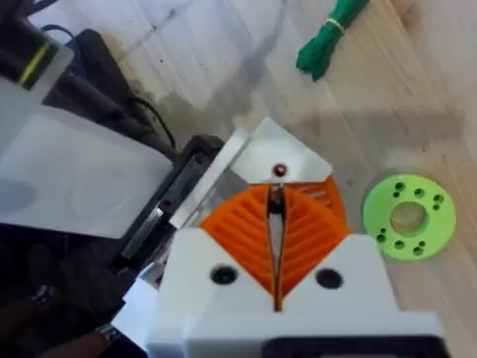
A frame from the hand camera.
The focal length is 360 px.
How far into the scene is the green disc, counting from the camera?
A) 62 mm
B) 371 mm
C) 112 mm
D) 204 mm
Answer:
B
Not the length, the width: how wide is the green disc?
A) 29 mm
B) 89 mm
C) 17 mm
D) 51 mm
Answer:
B
